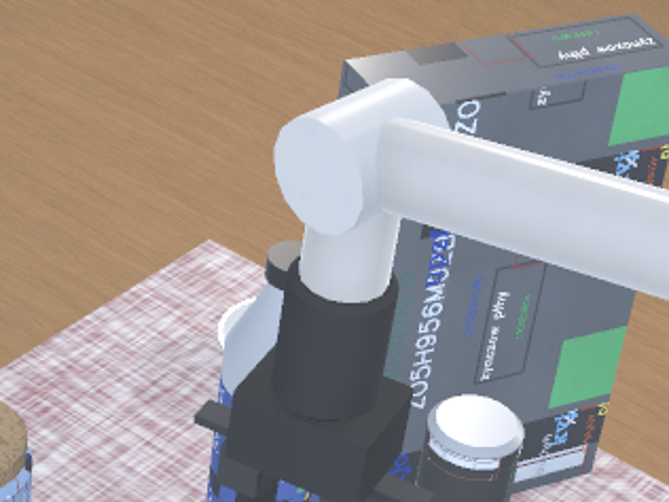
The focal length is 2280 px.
Tell me if the spot at pixel 238,291 is beyond 0.7 meters from the camera. (Y/N) Y
I'd like the distance from the camera to the spot at pixel 392,75. In meters, please. It's about 1.20 meters away.
The spot at pixel 447,356 nearer to the lens than the spot at pixel 246,121? (Y/N) Y
How far does the spot at pixel 367,153 lie from the point of view of this shot? In meters, please. Somewhere near 1.03 meters.
Tell me how far into the scene the spot at pixel 566,253 sits, measured from the camera. In meters, please. The camera is 0.97 meters from the spot at pixel 566,253.
what depth is the spot at pixel 416,257 at
In meters, please. Roughly 1.23 meters.
What is the direct line distance between the spot at pixel 367,153 and the spot at pixel 392,75? In meters, please. That's roughly 0.17 meters.
